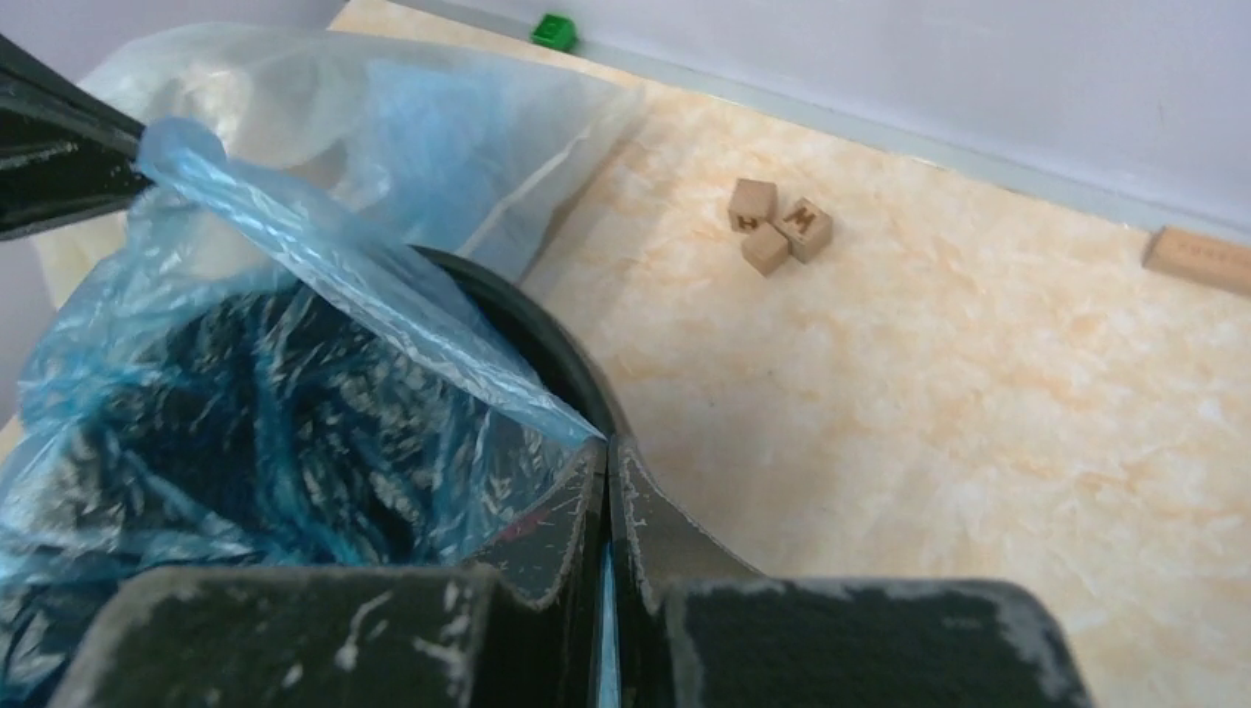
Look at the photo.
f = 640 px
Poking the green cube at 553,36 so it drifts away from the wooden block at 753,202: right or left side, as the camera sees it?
right
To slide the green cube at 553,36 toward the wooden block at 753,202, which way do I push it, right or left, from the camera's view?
right
